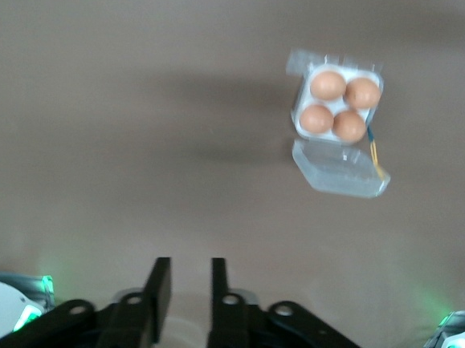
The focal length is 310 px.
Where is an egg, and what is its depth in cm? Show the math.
Location: (328, 86)
Opposite edges: (310, 85), (346, 85)
Apparent size = 346 − 310 = 36 px
Physical size ≈ 4.4 cm
Distance = focal length × physical size / apparent size = 310 × 4.4 / 36 = 37.9 cm
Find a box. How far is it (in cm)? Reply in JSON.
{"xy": [300, 95], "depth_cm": 43.7}
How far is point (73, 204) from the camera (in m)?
0.516
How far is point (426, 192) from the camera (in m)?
0.534
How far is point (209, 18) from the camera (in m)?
0.399
